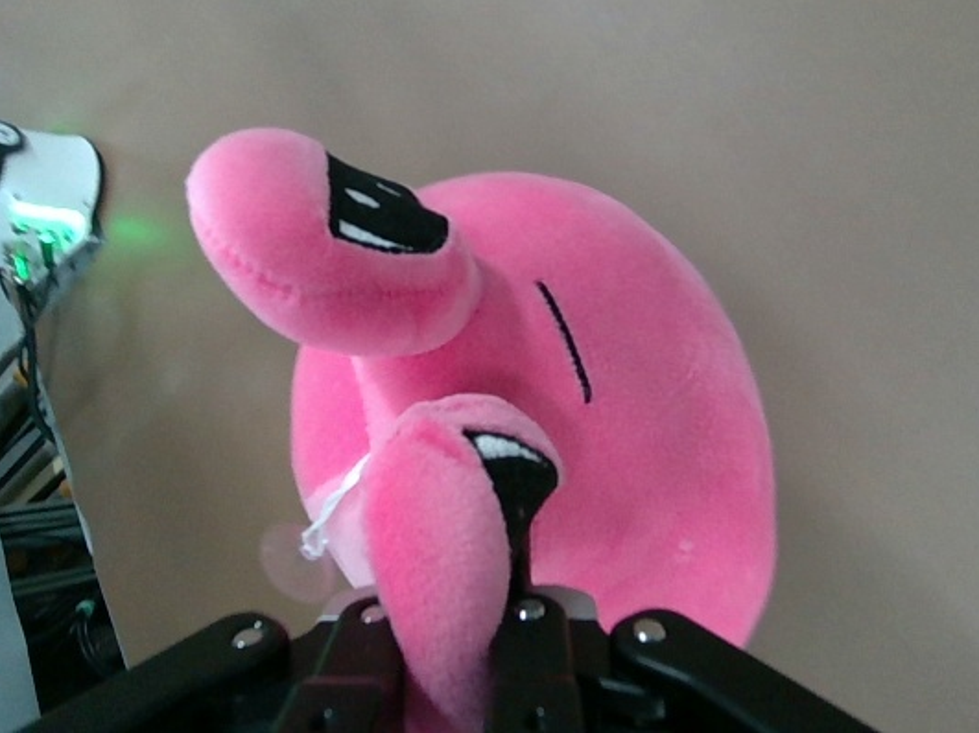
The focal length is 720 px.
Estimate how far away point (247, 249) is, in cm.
15.6
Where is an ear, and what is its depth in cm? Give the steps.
Location: (327, 249)
Edges: (188, 180), (463, 323)
Span in pixels = √((463 - 188)² + (323 - 180)²) = 310 px
Actual span ≈ 7.5 cm
Depth = focal length × actual span / span in pixels = 720 × 7.5 / 310 = 17.4 cm
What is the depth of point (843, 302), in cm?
50.2
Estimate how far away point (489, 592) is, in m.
0.117
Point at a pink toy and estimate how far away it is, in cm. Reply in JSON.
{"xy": [504, 336], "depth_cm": 20.3}
